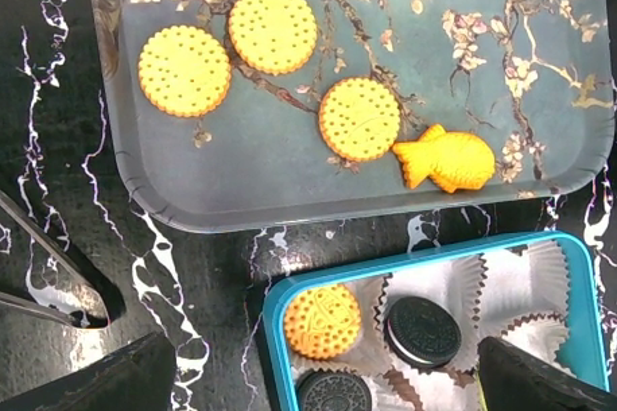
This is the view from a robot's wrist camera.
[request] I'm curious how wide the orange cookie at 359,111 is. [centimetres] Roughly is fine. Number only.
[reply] 5
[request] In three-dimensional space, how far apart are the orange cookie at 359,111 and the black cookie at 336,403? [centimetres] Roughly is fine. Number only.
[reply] 17
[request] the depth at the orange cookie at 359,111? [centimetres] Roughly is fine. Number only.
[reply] 30
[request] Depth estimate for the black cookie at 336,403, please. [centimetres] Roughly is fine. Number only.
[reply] 31
